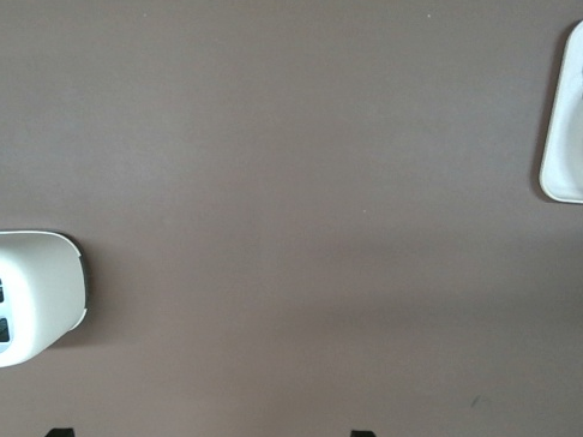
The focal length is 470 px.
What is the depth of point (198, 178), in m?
0.597
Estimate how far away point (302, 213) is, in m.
0.605
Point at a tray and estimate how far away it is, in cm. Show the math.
Location: (568, 145)
Edges: (580, 22), (580, 202)
Apparent size = 202 − 22 = 180 px
True size ≈ 21.3 cm
Depth = focal length × true size / apparent size = 470 × 21.3 / 180 = 55.6 cm
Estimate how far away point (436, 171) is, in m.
0.593
